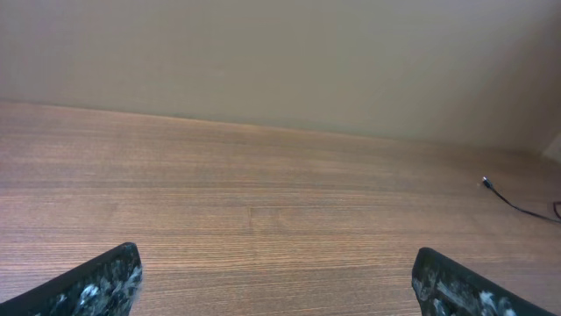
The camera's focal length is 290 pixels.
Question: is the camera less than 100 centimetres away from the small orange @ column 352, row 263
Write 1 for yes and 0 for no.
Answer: I can't spot any small orange.

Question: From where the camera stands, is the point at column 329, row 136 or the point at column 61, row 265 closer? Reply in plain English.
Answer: The point at column 61, row 265 is nearer the lens.

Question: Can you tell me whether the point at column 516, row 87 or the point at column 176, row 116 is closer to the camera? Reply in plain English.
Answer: Looks like the point at column 176, row 116.

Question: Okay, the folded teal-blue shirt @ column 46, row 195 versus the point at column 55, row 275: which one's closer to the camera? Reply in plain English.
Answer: This image doesn't seem to have a folded teal-blue shirt in it.

